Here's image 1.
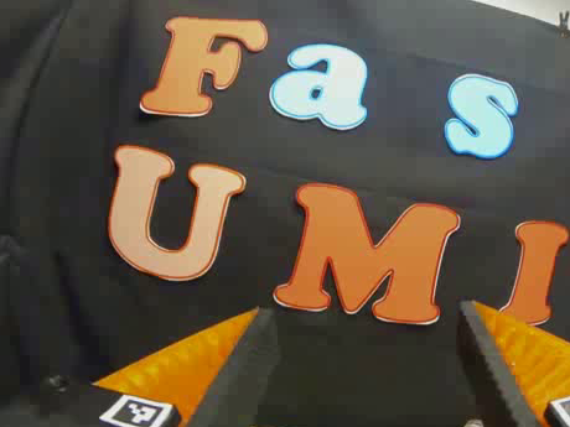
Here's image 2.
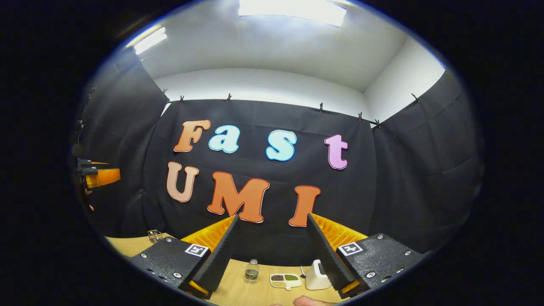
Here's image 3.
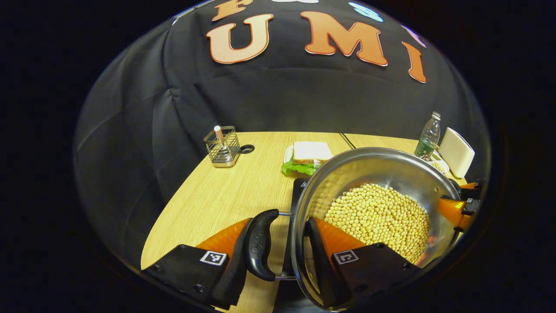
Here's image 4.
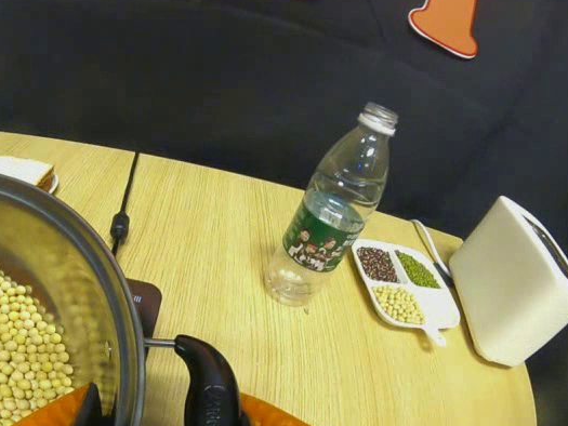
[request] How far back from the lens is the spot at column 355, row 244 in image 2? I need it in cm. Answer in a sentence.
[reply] From where the picture was taken, the spot at column 355, row 244 in image 2 is about 5.8 cm away.
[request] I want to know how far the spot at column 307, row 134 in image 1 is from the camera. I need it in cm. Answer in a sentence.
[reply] The spot at column 307, row 134 in image 1 is at a depth of 85.7 cm.
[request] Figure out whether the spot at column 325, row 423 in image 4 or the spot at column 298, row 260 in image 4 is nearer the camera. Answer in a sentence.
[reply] Depth-wise, of the spot at column 298, row 260 in image 4 and the spot at column 325, row 423 in image 4, the nearer is the spot at column 325, row 423 in image 4.
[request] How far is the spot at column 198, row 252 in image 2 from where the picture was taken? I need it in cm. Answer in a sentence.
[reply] The spot at column 198, row 252 in image 2 sits 5.6 cm from the camera.
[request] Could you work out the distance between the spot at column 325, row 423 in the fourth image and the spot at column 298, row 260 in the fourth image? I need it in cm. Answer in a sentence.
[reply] In the real scene, the spot at column 325, row 423 in the fourth image and the spot at column 298, row 260 in the fourth image are separated by 16.2 cm, point to point.
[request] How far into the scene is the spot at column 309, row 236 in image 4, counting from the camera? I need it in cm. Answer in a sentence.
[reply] In camera coordinates, the spot at column 309, row 236 in image 4 has a depth of 30.7 cm.
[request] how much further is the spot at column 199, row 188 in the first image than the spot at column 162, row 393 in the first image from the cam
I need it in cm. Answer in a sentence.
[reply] Behind the spot at column 162, row 393 in the first image, at a greater camera distance, sits the spot at column 199, row 188 in the first image, by 70.6 cm.
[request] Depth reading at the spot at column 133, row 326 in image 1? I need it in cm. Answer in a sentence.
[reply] The spot at column 133, row 326 in image 1 is at a depth of 79.9 cm.
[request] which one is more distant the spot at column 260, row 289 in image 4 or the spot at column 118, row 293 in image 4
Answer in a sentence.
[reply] Comparing the spot at column 260, row 289 in image 4 with the spot at column 118, row 293 in image 4, the object at greater depth is the spot at column 260, row 289 in image 4.
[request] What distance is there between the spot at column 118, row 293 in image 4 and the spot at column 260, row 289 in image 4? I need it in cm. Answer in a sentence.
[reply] In the real scene, the spot at column 118, row 293 in image 4 and the spot at column 260, row 289 in image 4 are separated by 23.6 cm, point to point.
